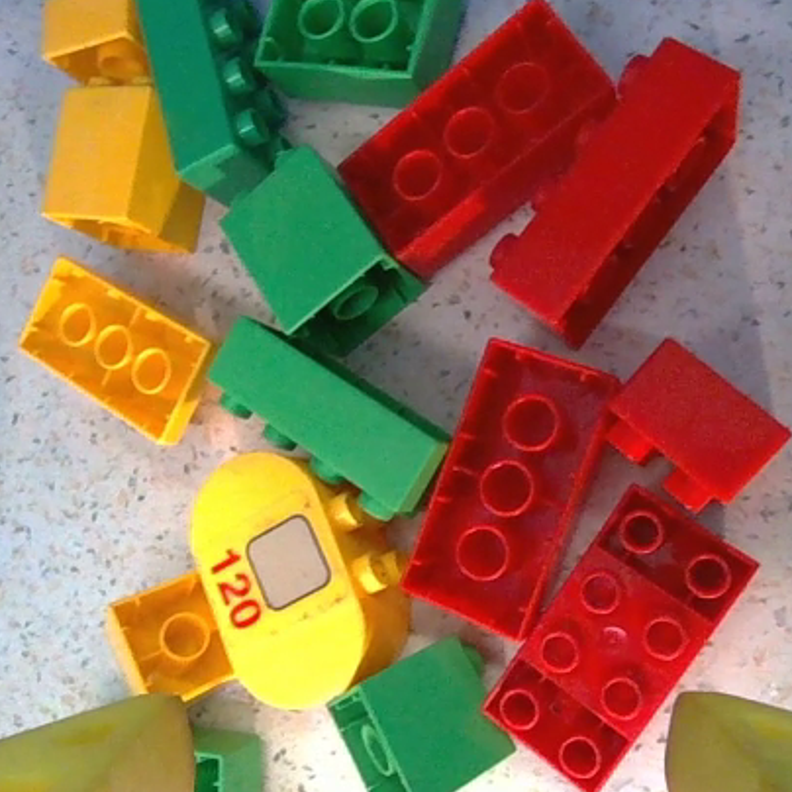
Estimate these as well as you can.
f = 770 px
Question: If you scatter-plot the objects' pixel coordinates on matplotlib's default y-up axes without inverting them, which of the green studded plastic brick @ (x=420, y=736) or the yellow lego @ (x=298, y=569) is plotted lower?
Answer: the yellow lego

Question: If you walked around to the far side and faced the camera, would the yellow lego @ (x=298, y=569) be on your right or left relative to the red lego @ (x=495, y=128)?
Answer: right

Question: Would 'it's to the right of the green studded plastic brick @ (x=420, y=736)' be a correct hint for locating the yellow lego @ (x=298, y=569) in this photo?
Answer: no

